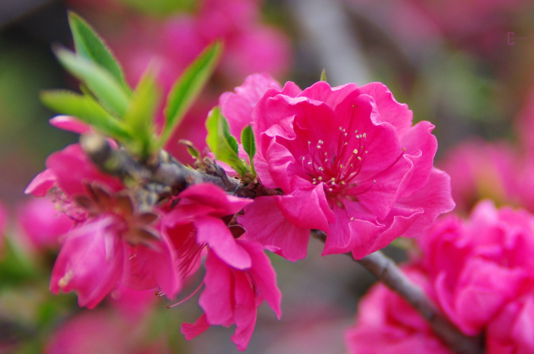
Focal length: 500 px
Input: is the magenta petal at (88, 262) thinner than 3 cm across
Output: yep
Input: What does the small green leaflet at (189, 87) measure lengthwise, in centimetres?
Output: approx. 2.2 cm
Input: What gripper opening do I need for the cluster of stamens at (341, 163), in centimetres?
Output: approx. 1.6 cm
Input: Longest visible extent of the cluster of stamens at (341, 163), in centimetres?
Output: approx. 2.3 cm
Input: Ranking the magenta petal at (88, 262) and the cluster of stamens at (341, 163) by distance from the camera, which comes out farther?
Output: the cluster of stamens
